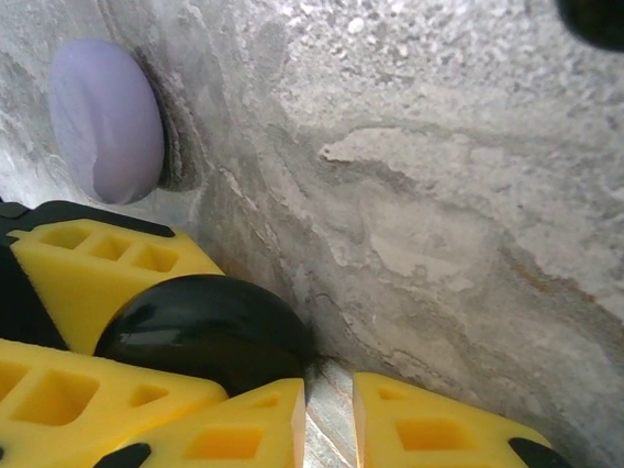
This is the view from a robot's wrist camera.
Looking at this photo, what's the depth of pixel 56,344? No need to be exact.
Answer: 12 centimeters.
So which is further, pixel 137,195 or pixel 114,410?
Answer: Pixel 137,195.
Depth of pixel 11,187 from the viewer? No need to be exact.
Answer: 33 centimeters.
Estimate the distance that separates pixel 56,344 and pixel 593,411. No need to be exact.
Answer: 12 centimeters.
